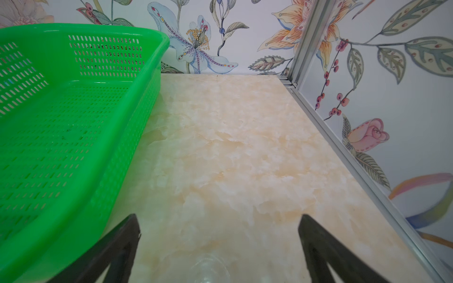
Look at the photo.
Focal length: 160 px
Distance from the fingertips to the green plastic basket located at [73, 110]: 31.6 centimetres.
